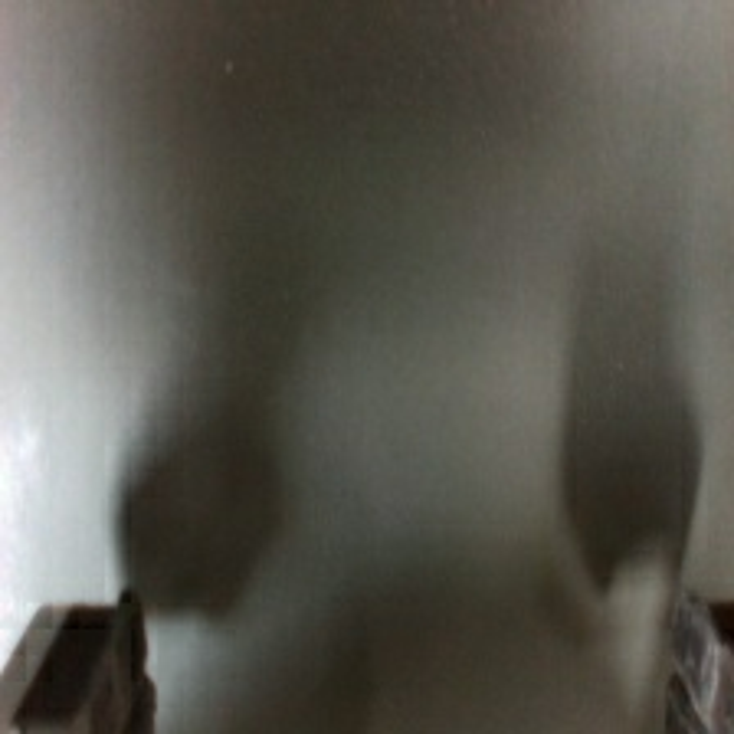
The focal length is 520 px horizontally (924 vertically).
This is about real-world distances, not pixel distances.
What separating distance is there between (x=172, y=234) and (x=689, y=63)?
7.2 cm

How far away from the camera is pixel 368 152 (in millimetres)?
72

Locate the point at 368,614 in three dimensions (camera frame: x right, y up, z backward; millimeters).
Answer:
(-1, -25, -91)

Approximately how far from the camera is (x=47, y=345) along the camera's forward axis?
7.7 centimetres

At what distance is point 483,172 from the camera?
0.073m

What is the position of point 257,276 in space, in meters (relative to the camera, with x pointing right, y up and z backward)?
(-0.017, 0.007, -0.076)

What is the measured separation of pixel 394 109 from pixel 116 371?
0.047 m

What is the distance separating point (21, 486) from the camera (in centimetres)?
8.3

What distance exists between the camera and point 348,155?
7.2cm

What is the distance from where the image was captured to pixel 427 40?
68 mm

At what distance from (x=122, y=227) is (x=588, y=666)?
3.48 inches

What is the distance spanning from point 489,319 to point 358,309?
0.020 meters

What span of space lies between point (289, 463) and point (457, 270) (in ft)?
0.104

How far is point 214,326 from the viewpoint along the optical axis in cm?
7.7

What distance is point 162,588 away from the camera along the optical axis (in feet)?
0.289

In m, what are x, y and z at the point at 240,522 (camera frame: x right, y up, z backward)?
(-0.022, -0.015, -0.086)

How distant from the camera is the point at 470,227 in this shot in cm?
7.5

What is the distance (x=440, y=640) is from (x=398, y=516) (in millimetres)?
17
